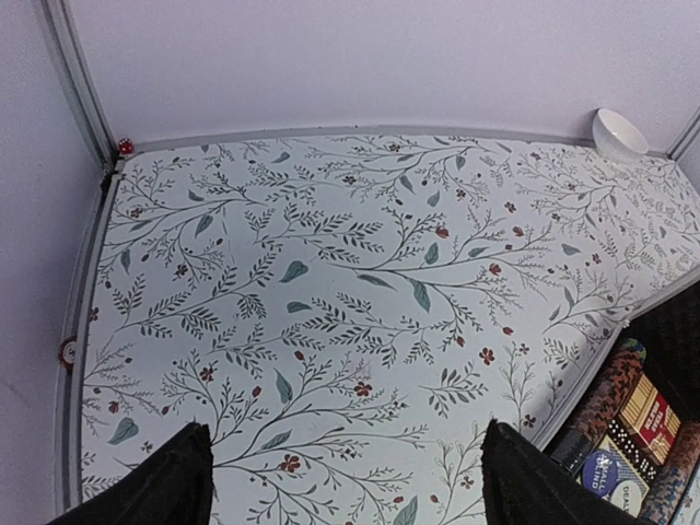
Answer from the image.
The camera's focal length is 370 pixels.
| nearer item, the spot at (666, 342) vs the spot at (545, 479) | the spot at (545, 479) |
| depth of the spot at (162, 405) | 28 centimeters |
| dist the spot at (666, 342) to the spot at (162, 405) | 52 centimeters |
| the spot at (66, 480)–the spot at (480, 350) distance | 42 centimeters |
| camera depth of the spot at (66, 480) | 24 centimeters |
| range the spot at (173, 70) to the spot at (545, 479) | 50 centimeters |
